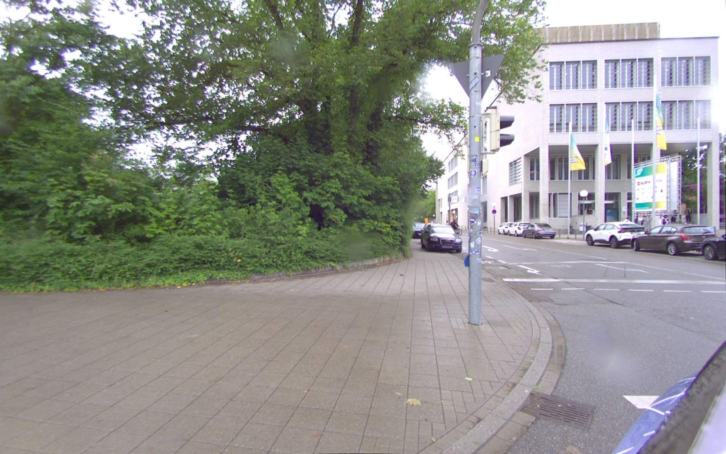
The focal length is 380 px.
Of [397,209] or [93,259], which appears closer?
[93,259]

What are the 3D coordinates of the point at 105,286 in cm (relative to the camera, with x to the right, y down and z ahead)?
(-506, 122, 751)

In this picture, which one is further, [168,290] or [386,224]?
[386,224]

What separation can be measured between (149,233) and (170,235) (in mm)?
443

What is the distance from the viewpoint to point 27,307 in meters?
5.99

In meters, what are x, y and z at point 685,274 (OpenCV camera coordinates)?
(8.96, 1.37, 10.27)

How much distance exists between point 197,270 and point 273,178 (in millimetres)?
3518

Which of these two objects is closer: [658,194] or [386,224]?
[386,224]

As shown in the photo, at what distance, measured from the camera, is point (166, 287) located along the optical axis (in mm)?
7859

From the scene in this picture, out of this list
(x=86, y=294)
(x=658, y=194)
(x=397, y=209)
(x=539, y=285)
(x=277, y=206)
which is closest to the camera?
(x=86, y=294)

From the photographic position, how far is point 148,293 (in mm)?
7268

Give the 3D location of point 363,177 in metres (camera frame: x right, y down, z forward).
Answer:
(0.19, -1.45, 12.63)

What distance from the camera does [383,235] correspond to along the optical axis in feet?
49.7

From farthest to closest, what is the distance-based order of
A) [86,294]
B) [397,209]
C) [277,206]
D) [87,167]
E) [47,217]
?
[397,209] > [277,206] > [87,167] > [47,217] > [86,294]

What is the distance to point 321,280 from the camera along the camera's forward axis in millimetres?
9212

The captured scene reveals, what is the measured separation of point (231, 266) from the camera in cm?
882

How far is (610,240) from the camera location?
23222 mm

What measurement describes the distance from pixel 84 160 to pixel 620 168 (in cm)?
5042

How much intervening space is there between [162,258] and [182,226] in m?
1.92

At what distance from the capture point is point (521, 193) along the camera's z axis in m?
46.9

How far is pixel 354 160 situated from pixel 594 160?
39559 millimetres

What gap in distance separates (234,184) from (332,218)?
3.62m

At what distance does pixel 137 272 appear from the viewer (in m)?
7.84
